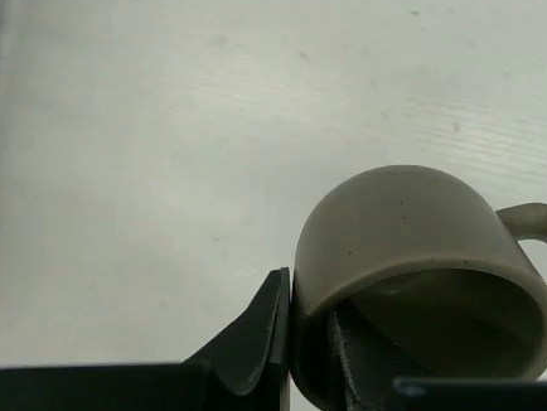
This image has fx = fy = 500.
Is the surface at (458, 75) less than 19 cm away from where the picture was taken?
No
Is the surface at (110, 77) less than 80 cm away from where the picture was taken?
Yes
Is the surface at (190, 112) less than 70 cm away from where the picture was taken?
Yes
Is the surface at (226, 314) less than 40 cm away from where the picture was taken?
Yes
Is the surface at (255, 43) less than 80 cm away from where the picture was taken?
Yes
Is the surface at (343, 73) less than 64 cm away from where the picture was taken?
Yes
